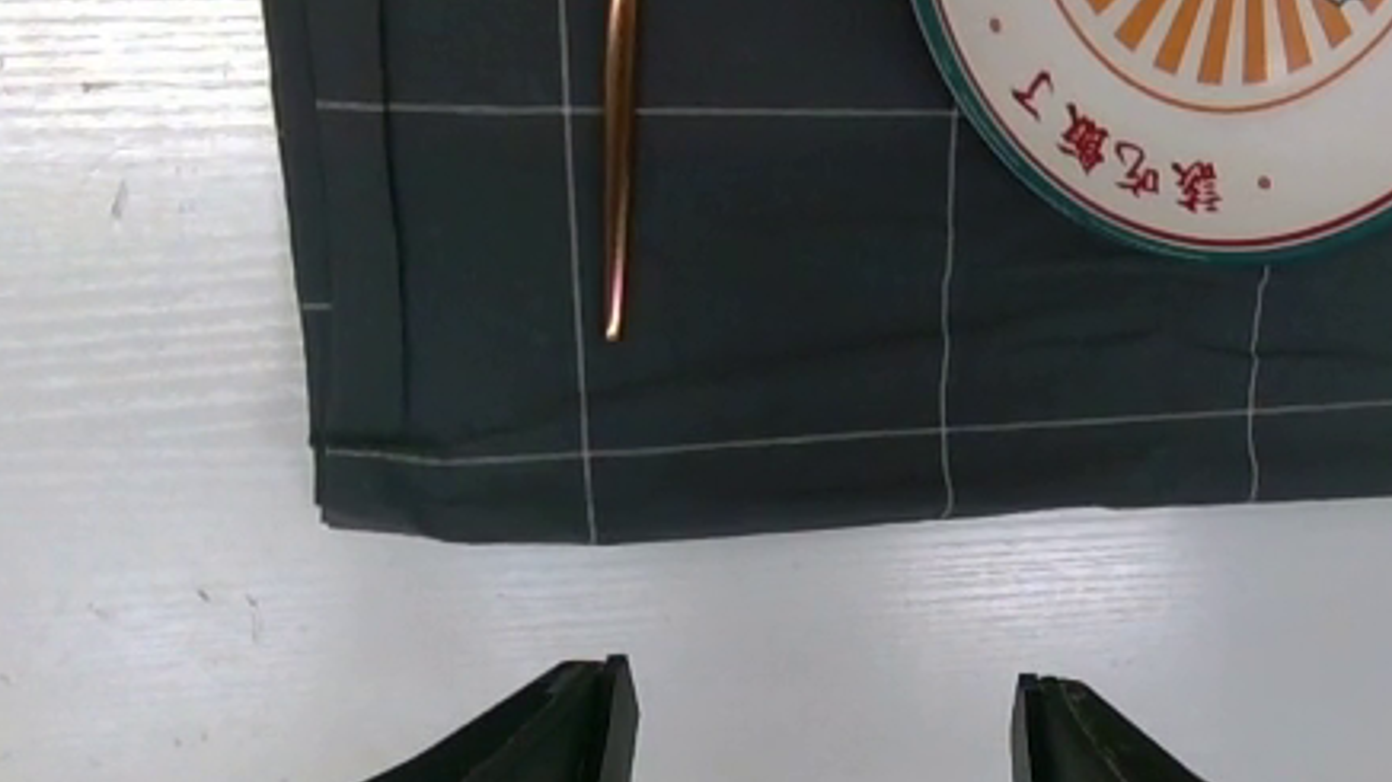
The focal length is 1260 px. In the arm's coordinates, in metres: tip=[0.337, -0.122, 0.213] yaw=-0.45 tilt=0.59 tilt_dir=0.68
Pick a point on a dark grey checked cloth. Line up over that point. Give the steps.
Dark grey checked cloth: pixel (876, 336)
Spot straight below the gripper: (642, 367)
Error right in the picture ≈ 0.063 m
Error up in the picture ≈ 0.005 m
Picture right, in the arm's axes = (cos(yaw), sin(yaw)) = (cos(-0.45), sin(-0.45)) = (0.900, -0.435)
Picture up, in the arm's axes = (-sin(yaw), cos(yaw)) = (0.435, 0.900)
Move = error right × picture right + error up × picture up = 0.063 × (0.900, -0.435) + 0.005 × (0.435, 0.900) = (0.059, -0.023) m
New position = tip + move = (0.337, -0.122) + (0.059, -0.023) = (0.396, -0.145) m
Length of the move = √(0.059² + (-0.023)²) = 0.063 m
Already lined up (within 0.02 m)? 0.063 ≥ 0.02, so no
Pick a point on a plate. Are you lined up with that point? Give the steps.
Plate: pixel (1230, 11)
Spot straight below the gripper: (642, 367)
Error right in the picture ≈ 0.158 m
Error up in the picture ≈ 0.089 m
Picture right, in the arm's axes = (cos(yaw), sin(yaw)) = (cos(-0.45), sin(-0.45)) = (0.900, -0.435)
Picture up, in the arm's axes = (-sin(yaw), cos(yaw)) = (0.435, 0.900)
Move = error right × picture right + error up × picture up = 0.158 × (0.900, -0.435) + 0.089 × (0.435, 0.900) = (0.181, 0.011) m
New position = tip + move = (0.337, -0.122) + (0.181, 0.011) = (0.518, -0.111) m
Length of the move = √(0.181² + 0.011²) = 0.181 m
Lined up (within 0.02 m)? 0.181 ≥ 0.02, so no
